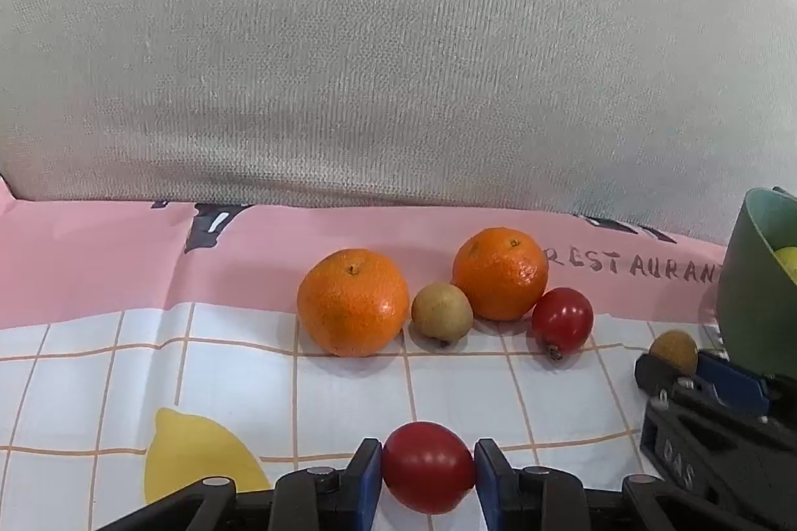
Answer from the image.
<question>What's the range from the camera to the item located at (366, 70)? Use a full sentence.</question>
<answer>The camera is separated from the item located at (366, 70) by 26.3 centimeters.</answer>
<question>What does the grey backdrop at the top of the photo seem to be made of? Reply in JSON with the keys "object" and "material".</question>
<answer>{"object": "grey backdrop", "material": "woven fabric"}</answer>
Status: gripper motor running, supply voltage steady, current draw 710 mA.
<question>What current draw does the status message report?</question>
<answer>The status message reports a current draw of 710 mA.</answer>
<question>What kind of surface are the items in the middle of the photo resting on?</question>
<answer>They are resting on a printed sheet or cloth with a pink band and a white area crossed by thin orange-brown lines.</answer>
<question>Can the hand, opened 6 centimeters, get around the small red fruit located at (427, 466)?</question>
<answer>Yes</answer>
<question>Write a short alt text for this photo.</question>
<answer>A black gripper holds a shiny red, round fruit above a pink and white printed sheet, with orange citrus fruits and other small round produce behind it.</answer>
